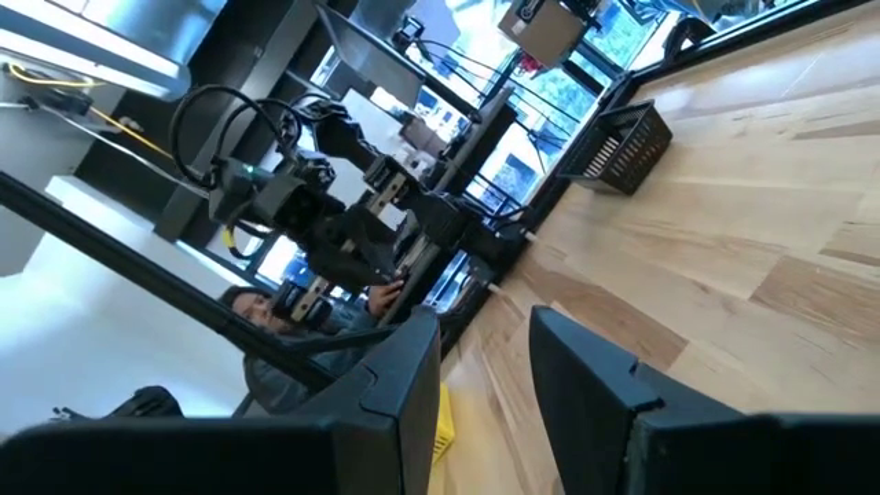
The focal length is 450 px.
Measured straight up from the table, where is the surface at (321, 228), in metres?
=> 0.272 m
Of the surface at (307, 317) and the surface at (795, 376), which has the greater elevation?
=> the surface at (307, 317)
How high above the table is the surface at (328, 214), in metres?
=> 0.274 m
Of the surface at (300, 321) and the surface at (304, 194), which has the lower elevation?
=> the surface at (300, 321)
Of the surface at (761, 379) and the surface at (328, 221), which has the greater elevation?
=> the surface at (328, 221)
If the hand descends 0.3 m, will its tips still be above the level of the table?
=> no
